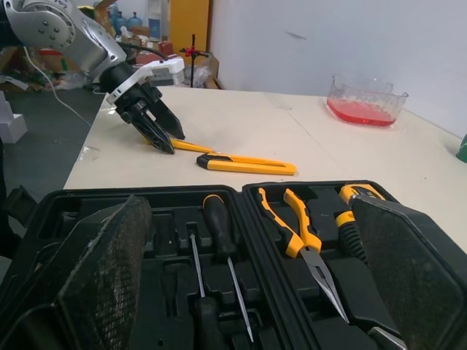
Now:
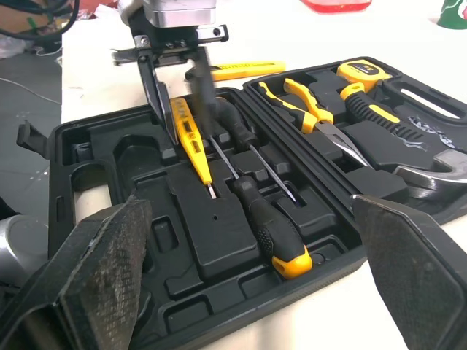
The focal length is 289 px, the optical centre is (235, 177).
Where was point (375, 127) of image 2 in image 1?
[362, 267]
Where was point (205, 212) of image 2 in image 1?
[153, 333]
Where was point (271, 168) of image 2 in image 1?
[241, 291]
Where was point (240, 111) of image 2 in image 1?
[231, 216]
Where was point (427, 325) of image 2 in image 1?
on the gripper
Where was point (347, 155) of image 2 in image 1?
[324, 296]
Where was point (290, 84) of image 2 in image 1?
[289, 195]
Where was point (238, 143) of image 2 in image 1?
[217, 251]
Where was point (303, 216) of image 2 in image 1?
out of view
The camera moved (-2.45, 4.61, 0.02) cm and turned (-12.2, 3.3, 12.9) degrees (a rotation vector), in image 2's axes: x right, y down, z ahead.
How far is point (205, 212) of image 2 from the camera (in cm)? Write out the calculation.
Same point in image 1: (153, 333)
Lens distortion: small
Without the rotation = (153, 333) rotated by (12.2, -3.3, -12.9) degrees = (171, 277)
Disparity in y = 277 - 212 = 65 px
Pixels from centre = 277 - 177 = 100 px
Depth = (focal length × move down - pixels from centre × move ahead) / disparity = (289 × 4.61 - 100 × 0.02) / 65 = (1332.29 - 2) / 65 = 1330.29 / 65 = 20.5 cm
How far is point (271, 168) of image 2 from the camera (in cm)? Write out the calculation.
Same point in image 1: (241, 291)
Lens distortion: small
Without the rotation = (241, 291) rotated by (12.2, -3.3, -12.9) degrees = (242, 223)
Disparity in y = 223 - 168 = 55 px
Pixels from centre = 223 - 177 = 46 px
Depth = (focal length × move down - pixels from centre × move ahead) / disparity = (289 × 4.61 - 46 × 0.02) / 55 = (1332.29 - 0.92) / 55 = 1331.37 / 55 = 24.2 cm
